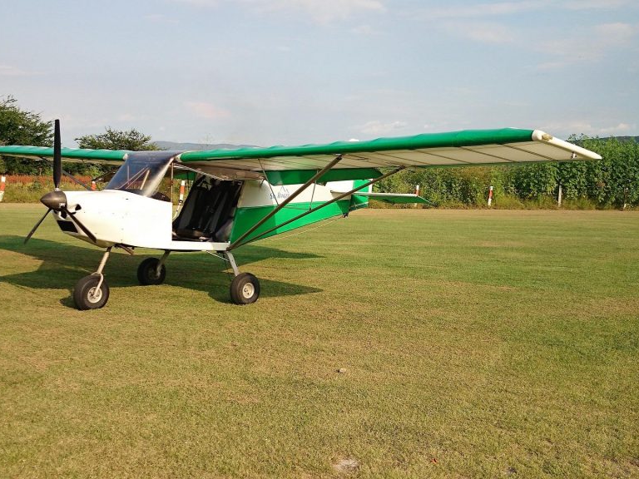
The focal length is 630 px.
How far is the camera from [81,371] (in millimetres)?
4590

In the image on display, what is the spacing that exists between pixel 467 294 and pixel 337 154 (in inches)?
106

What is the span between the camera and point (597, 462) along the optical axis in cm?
334

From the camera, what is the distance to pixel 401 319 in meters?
6.70

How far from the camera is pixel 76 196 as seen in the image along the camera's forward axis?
21.5ft

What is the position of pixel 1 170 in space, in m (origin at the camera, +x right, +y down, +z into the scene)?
(-19.83, -4.28, 38.37)

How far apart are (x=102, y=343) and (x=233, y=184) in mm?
3893

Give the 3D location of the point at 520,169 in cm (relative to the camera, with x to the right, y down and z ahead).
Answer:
(1202, -421, 3794)

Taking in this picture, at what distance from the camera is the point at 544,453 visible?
11.3 ft

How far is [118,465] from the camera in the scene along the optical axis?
312cm

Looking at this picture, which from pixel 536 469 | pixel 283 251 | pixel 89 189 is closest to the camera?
pixel 536 469

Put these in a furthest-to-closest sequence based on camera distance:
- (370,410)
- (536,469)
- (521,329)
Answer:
1. (521,329)
2. (370,410)
3. (536,469)

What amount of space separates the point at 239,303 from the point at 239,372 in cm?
276

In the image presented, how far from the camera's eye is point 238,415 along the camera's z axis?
3.82m

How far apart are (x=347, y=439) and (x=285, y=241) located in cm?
1083

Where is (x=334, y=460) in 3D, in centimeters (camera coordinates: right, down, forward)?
(8, 115, 326)

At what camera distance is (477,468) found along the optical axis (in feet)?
10.6

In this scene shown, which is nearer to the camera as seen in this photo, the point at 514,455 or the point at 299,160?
the point at 514,455

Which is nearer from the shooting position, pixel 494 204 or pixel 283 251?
pixel 283 251

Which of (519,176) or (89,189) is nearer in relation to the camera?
(89,189)

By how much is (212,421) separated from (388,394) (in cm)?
127

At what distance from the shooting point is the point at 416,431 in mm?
3678

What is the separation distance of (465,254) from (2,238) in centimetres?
967
